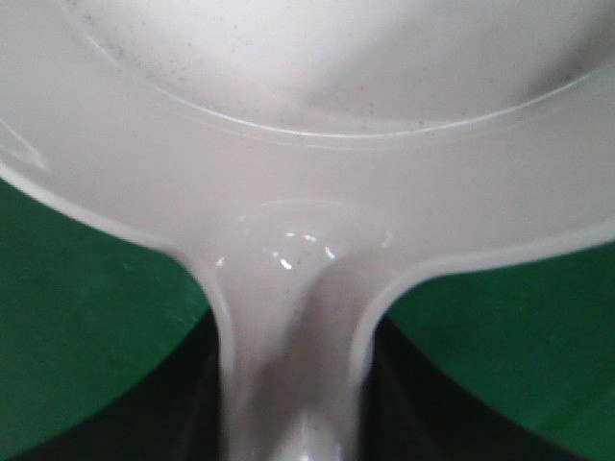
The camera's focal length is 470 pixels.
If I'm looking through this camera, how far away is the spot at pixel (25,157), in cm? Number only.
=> 11.1
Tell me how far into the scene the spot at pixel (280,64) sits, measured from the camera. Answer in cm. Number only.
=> 14.5
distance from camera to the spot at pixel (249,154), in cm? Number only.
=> 13.9
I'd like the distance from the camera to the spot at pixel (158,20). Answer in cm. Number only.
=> 14.6
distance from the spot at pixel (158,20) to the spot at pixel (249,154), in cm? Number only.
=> 5.1
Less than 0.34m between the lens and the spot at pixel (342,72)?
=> Yep
